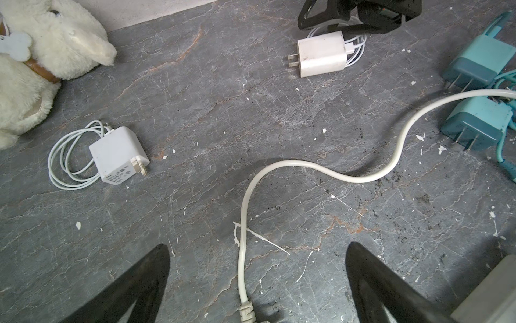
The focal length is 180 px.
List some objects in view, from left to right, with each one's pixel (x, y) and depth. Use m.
- white power cable: [64, 147]; 0.267 m
- white power adapter: [118, 154]; 0.222 m
- white power adapter: [328, 52]; 0.240 m

